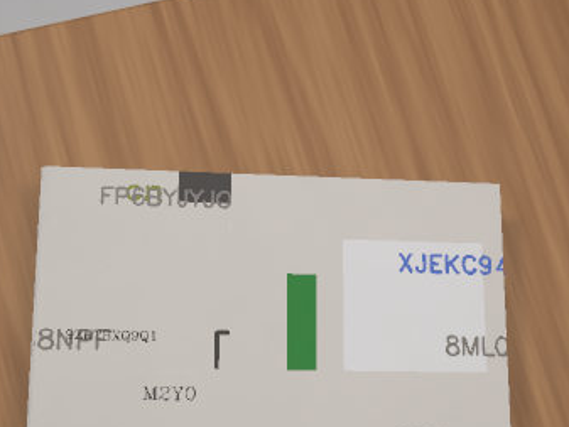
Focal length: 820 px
Depth to the book at x=277, y=402, please.

Looking through the camera, the book at x=277, y=402 is about 9.0 inches away.

Depth check: which is nearer the camera, the spot at x=26, y=370 or the spot at x=566, y=64?

From the camera's viewpoint, the closer of the spot at x=26, y=370 and the spot at x=566, y=64 is the spot at x=26, y=370.

At what distance from the camera does the spot at x=299, y=383 appear?

The spot at x=299, y=383 sits 9.1 inches from the camera.

what is distance of the spot at x=210, y=210 to the camera

In this image, the depth of the spot at x=210, y=210 is roughly 9.4 inches.

the depth at the spot at x=397, y=407?

The z-distance from the camera to the spot at x=397, y=407 is 9.1 inches.

What's the depth of the spot at x=406, y=98 in this frame?

The camera is separated from the spot at x=406, y=98 by 10.8 inches.

